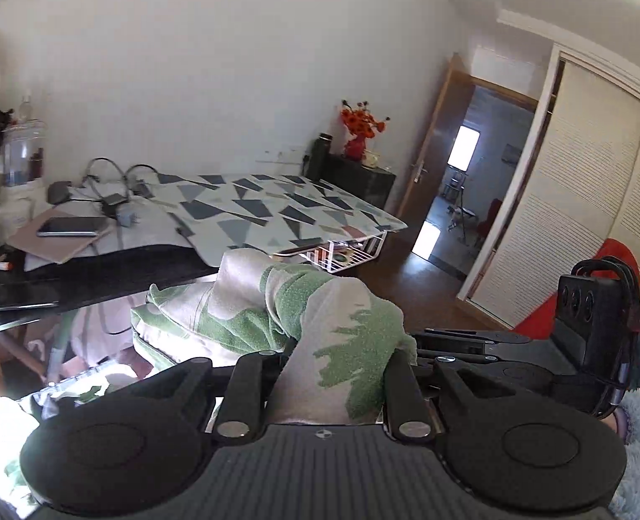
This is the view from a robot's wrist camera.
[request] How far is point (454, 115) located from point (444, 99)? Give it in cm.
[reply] 35.5
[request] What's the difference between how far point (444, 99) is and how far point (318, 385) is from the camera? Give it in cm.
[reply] 220.6
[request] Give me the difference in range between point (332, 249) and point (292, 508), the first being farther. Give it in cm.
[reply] 102.4
